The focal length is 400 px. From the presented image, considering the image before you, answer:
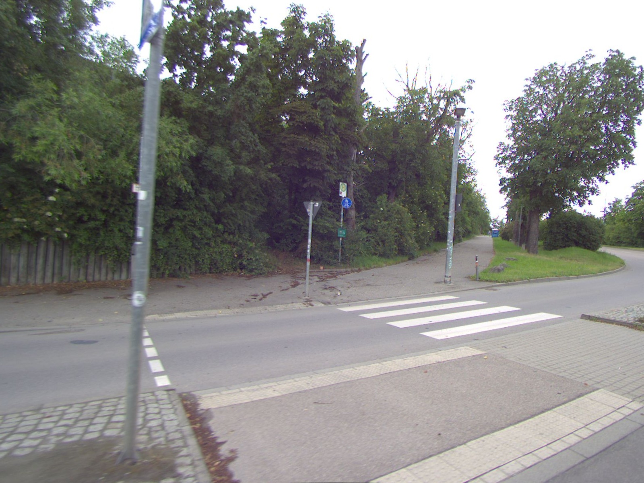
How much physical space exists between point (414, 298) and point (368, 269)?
5530mm

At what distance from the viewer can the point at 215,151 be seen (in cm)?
1159

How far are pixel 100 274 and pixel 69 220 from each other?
61.8 inches

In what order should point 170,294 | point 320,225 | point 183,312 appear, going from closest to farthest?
1. point 183,312
2. point 170,294
3. point 320,225

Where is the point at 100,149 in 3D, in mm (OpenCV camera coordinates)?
(-5751, -2301, 10559)

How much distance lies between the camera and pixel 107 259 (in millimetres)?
10944

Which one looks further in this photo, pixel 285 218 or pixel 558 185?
pixel 558 185

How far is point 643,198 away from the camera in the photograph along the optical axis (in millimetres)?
57199

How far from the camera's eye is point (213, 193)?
40.7 feet

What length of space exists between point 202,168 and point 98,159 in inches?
117

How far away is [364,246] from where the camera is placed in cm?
1937

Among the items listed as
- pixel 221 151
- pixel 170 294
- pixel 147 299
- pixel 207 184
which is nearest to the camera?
pixel 147 299

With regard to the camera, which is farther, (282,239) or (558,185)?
(558,185)

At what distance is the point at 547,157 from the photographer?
1004 inches

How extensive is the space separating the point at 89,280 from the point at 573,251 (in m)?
29.2

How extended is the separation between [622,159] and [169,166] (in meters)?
28.7

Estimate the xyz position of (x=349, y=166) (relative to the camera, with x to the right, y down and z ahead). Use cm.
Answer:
(114, -296, 1624)

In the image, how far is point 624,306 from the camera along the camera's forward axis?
8.48 metres

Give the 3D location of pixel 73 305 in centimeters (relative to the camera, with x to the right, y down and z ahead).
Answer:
(-493, 122, 807)

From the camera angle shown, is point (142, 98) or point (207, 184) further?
point (207, 184)

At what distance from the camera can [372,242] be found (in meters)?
19.9

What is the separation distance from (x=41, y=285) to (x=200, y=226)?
4.31m

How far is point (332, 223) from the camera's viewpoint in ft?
52.5
